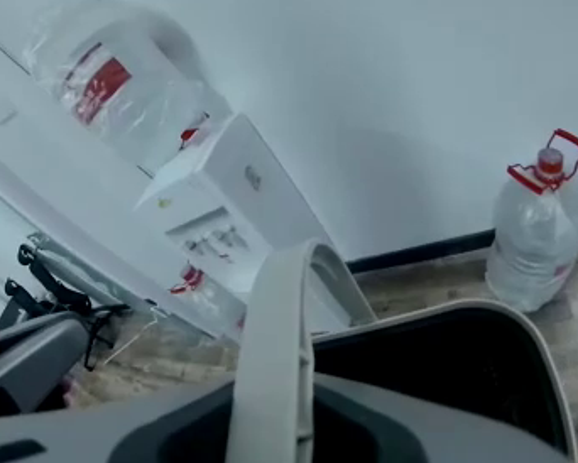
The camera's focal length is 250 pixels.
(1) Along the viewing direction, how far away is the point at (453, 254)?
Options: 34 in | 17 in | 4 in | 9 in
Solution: 34 in
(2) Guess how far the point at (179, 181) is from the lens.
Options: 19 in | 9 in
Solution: 19 in
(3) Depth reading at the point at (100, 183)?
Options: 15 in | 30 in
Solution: 30 in
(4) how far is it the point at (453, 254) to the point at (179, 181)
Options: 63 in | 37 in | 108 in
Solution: 37 in
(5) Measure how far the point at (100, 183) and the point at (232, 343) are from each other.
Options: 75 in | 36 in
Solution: 36 in
